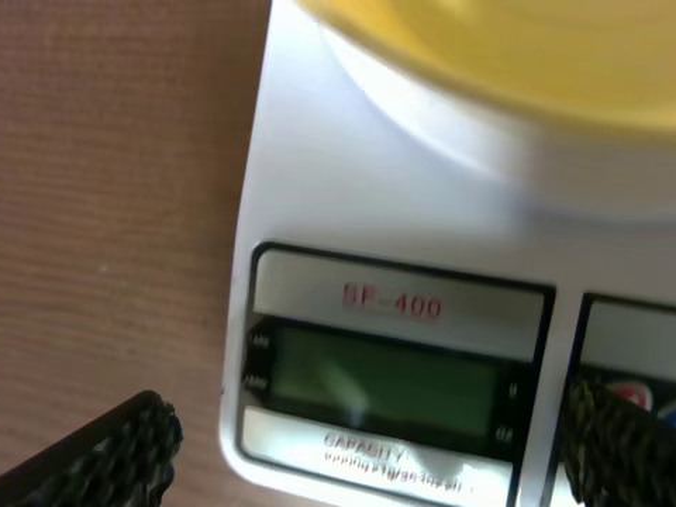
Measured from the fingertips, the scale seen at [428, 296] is 2.9 centimetres away.
